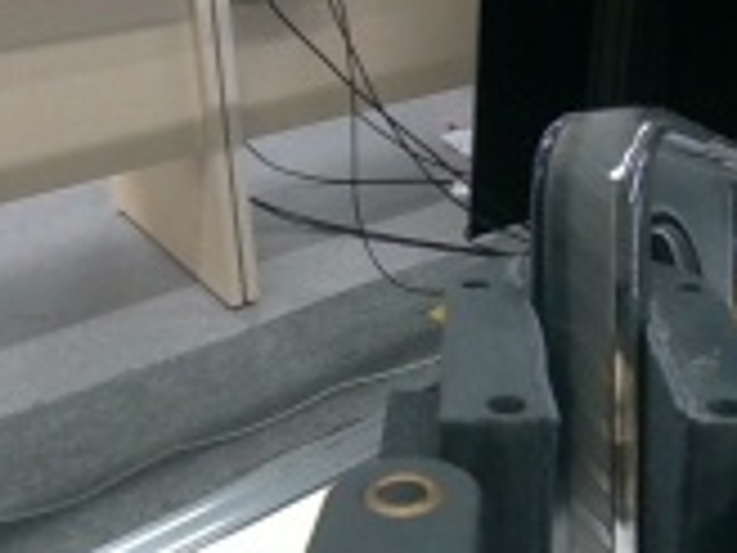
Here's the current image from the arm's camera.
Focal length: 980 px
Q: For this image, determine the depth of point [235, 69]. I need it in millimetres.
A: Maybe 1668 mm.
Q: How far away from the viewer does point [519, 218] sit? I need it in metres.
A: Approximately 1.71 m.
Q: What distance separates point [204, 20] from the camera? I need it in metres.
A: Close to 1.59 m.
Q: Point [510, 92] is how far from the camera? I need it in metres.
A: About 1.57 m.
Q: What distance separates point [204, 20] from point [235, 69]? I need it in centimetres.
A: I'd say 11 cm.
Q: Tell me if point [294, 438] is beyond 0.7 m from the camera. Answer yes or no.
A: Yes
